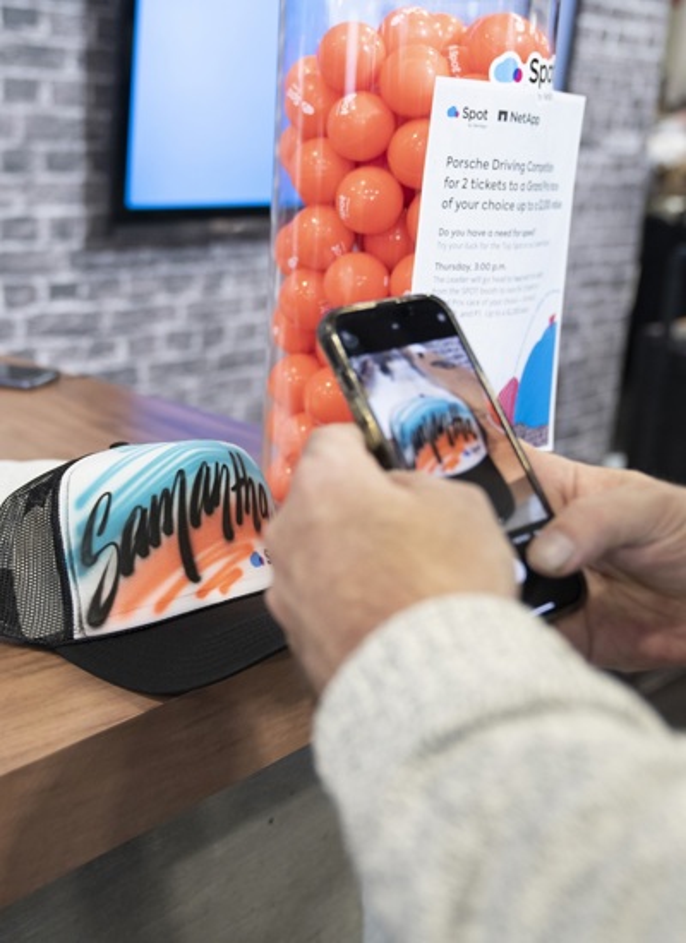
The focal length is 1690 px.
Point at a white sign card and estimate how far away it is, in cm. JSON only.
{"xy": [501, 234], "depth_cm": 135.6}
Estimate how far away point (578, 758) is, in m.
0.83
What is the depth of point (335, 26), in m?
1.29
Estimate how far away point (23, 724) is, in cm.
105.8
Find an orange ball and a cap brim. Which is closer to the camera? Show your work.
Orange ball: pixel (307, 98), depth ≈ 131.9 cm
Cap brim: pixel (182, 648), depth ≈ 113.8 cm
Comparison: 113.8 < 131.9
Closer to the camera: cap brim
